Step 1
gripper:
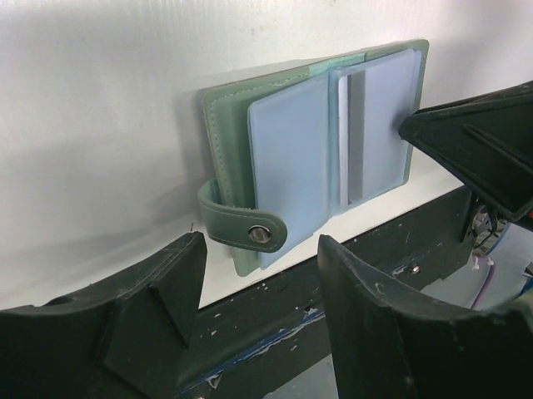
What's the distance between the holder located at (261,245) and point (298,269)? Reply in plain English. The distance from the holder located at (261,245) to point (298,269) is 115 millimetres.
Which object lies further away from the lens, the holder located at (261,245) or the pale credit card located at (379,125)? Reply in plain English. Out of the holder located at (261,245) and the pale credit card located at (379,125), the one further from the camera is the pale credit card.
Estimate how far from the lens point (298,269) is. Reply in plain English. The depth at point (298,269) is 236 millimetres.
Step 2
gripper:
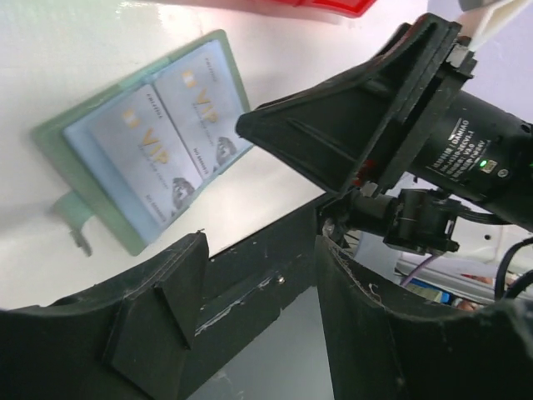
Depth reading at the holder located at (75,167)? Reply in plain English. The holder located at (75,167) has a depth from the camera of 199 millimetres.
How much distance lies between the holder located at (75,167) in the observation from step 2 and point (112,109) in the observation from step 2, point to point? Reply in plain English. distance from the holder located at (75,167) in the observation from step 2 to point (112,109) in the observation from step 2 is roughly 43 millimetres
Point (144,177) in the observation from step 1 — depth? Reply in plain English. The distance between the lens and point (144,177) in the observation from step 1 is 143 millimetres.
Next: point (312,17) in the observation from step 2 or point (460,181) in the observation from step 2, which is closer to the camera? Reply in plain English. Of point (460,181) in the observation from step 2 and point (312,17) in the observation from step 2, the one nearer the lens is point (460,181) in the observation from step 2.
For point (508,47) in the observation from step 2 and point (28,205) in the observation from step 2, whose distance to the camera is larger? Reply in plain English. When point (508,47) in the observation from step 2 and point (28,205) in the observation from step 2 are compared by camera distance, the farther is point (508,47) in the observation from step 2.
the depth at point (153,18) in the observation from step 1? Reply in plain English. Point (153,18) in the observation from step 1 sits 119 millimetres from the camera.
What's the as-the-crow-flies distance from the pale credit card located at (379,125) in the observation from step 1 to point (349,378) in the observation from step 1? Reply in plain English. The real-world distance between the pale credit card located at (379,125) in the observation from step 1 and point (349,378) in the observation from step 1 is approximately 155 millimetres.
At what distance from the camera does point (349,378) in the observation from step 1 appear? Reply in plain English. The picture puts point (349,378) in the observation from step 1 at a depth of 86 millimetres.
